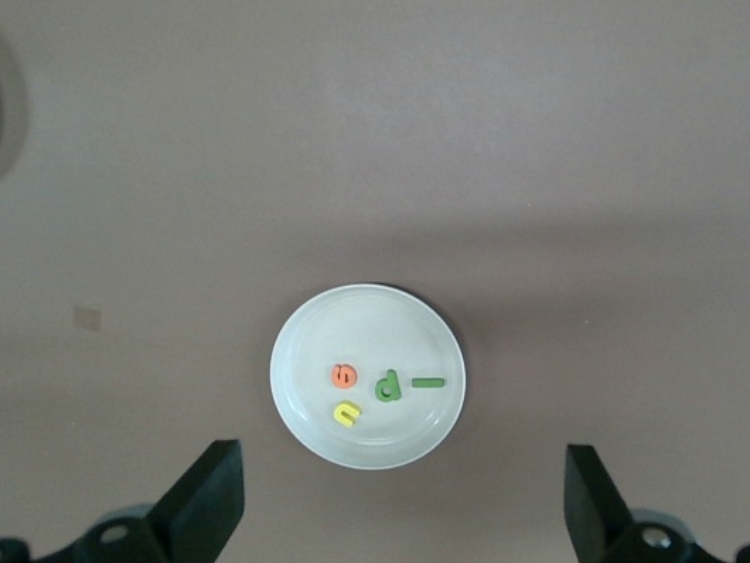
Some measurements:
Where is the beige plate seen at (365,324) left-right relative to the gripper fingers, and how far?
=> I'd say 6.7 centimetres to the left.
Along the gripper's forward direction, how far do the fingertips have left to the beige plate seen at (365,324)?
=> 39.6 centimetres along the approach axis.
